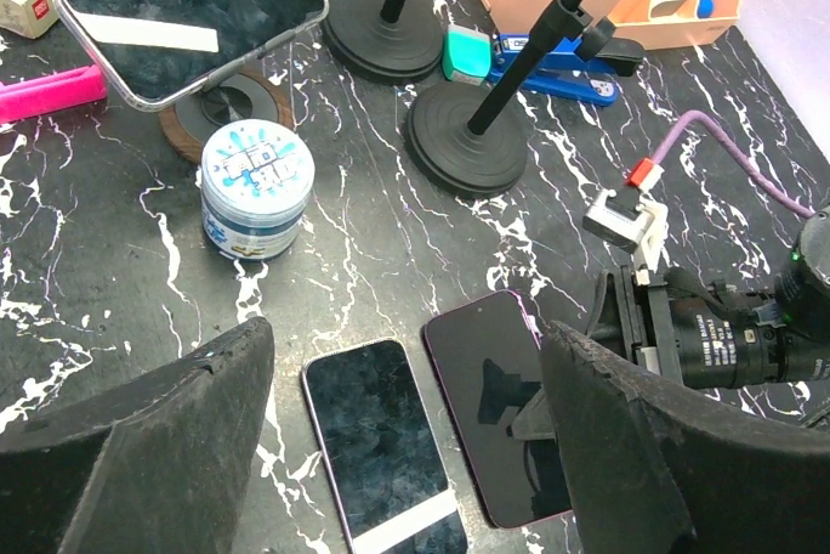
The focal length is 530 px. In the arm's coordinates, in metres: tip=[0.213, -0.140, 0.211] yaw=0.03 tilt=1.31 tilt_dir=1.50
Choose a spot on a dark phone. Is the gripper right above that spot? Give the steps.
Dark phone: at (382, 459)
Spot straight below the gripper: (297, 420)
Error right in the image ≈ 0.053 m
Error up in the image ≈ -0.022 m
Image right, in the arm's axes = (cos(yaw), sin(yaw)) = (cos(0.03), sin(0.03)) = (1.000, 0.030)
Image up, in the arm's axes = (-sin(yaw), cos(yaw)) = (-0.030, 1.000)
Move = error right · image right + error up · image up = 0.053 · (1.000, 0.030) + (-0.022) · (-0.030, 1.000) = (0.054, -0.020) m
Goal = tip + move = (0.213, -0.140) + (0.054, -0.020) = (0.267, -0.160) m
Distance to move = √(0.054² + (-0.020)²) = 0.058 m
Lined up (within 0.02 m)? 0.058 ≥ 0.02, so no
